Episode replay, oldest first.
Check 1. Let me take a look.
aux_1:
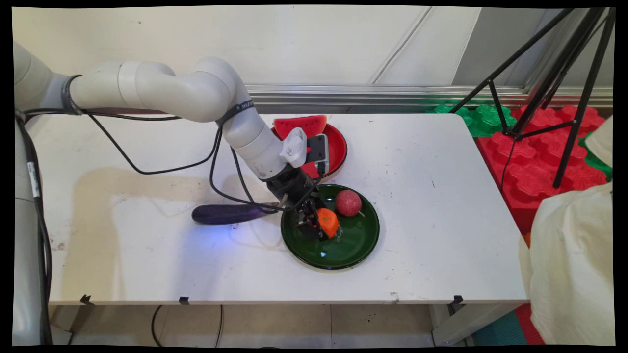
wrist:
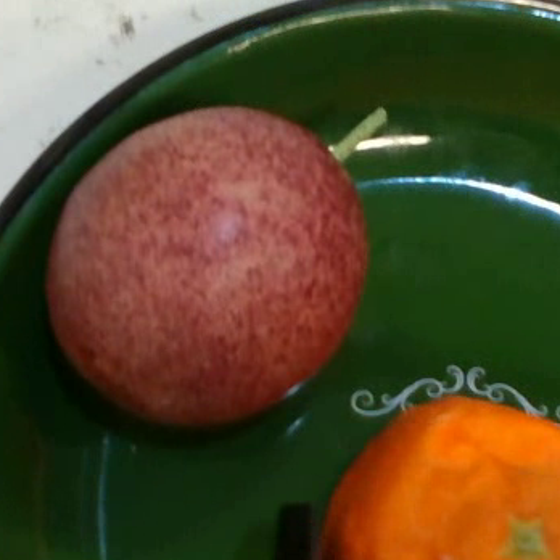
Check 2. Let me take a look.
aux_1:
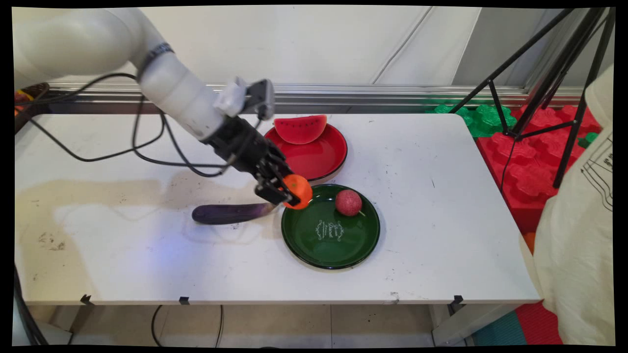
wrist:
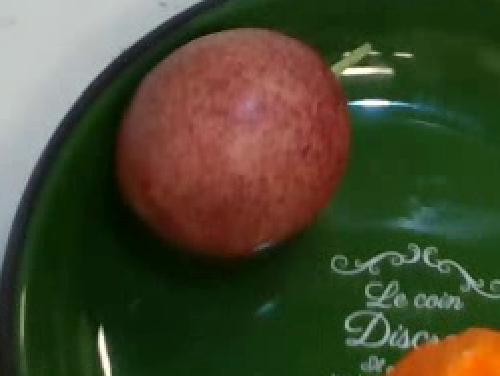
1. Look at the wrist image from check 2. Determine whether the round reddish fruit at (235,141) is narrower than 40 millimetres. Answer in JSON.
{"result": false}
